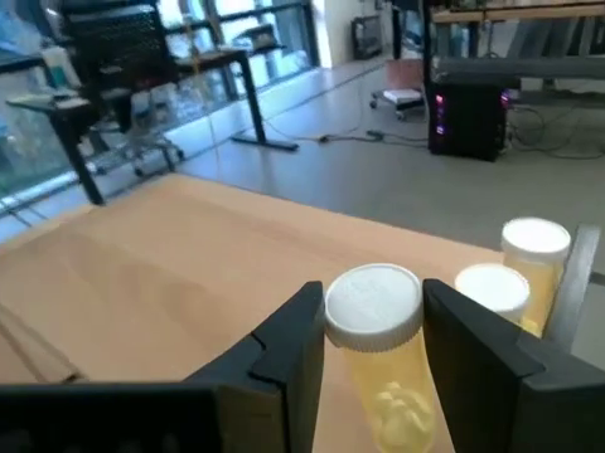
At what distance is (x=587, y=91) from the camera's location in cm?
258.7

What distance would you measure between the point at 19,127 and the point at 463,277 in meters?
3.74

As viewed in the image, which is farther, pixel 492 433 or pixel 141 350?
pixel 141 350

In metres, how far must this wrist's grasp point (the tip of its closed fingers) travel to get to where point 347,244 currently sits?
0.18

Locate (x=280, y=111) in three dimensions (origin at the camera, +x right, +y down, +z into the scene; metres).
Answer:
(-0.202, -1.107, 3.961)

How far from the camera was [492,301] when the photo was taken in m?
0.14

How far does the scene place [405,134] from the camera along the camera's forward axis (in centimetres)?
303.2

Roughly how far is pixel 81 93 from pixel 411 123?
2.24 meters

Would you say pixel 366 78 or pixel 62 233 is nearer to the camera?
pixel 62 233

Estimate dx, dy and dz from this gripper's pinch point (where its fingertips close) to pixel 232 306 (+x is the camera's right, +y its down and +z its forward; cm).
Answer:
(-6.2, 3.0, 14.4)

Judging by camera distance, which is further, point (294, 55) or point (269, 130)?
point (294, 55)

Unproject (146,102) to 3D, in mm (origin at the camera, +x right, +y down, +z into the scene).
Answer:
(-1132, -911, 3102)

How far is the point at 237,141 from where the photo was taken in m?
3.46

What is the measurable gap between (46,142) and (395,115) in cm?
275.0

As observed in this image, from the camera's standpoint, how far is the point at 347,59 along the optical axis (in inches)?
188.75

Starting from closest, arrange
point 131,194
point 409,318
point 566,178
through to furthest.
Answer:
1. point 409,318
2. point 131,194
3. point 566,178

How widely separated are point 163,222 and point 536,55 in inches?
122.96

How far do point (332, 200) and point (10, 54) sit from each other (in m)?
2.52

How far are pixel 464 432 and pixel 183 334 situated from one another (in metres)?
0.19

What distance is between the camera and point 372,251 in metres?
0.28

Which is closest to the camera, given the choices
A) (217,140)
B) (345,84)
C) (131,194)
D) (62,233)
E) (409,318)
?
(409,318)

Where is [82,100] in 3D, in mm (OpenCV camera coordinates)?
(-1088, -631, 2128)

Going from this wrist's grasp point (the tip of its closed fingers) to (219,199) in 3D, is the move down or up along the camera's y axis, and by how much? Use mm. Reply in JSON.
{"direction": "up", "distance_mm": 43}

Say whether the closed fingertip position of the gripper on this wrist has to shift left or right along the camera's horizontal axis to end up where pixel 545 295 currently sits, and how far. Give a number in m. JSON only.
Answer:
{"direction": "right", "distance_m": 0.086}

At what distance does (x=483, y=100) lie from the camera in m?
2.35

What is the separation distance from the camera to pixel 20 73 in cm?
308.4

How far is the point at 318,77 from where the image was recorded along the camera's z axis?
4745mm
